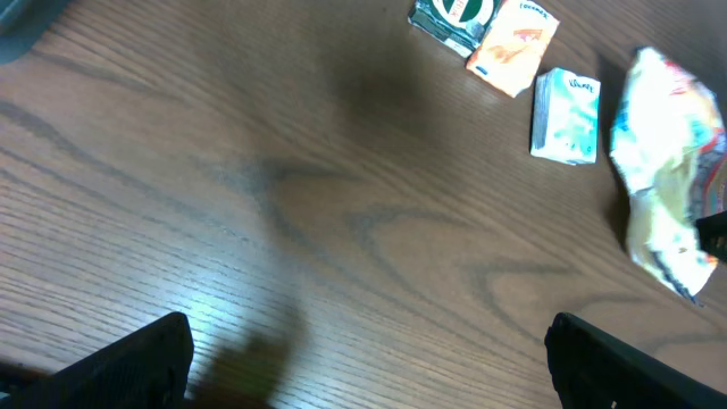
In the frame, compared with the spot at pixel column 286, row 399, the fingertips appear higher.
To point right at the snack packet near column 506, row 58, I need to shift 115 millimetres right and 48 millimetres up.
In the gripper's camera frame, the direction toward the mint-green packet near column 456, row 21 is up.
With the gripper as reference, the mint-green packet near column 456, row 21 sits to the right.
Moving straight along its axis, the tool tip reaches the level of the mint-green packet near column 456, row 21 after 254 millimetres.
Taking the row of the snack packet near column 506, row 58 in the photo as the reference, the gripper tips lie below it.
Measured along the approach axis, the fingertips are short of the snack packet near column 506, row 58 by 253 millimetres.
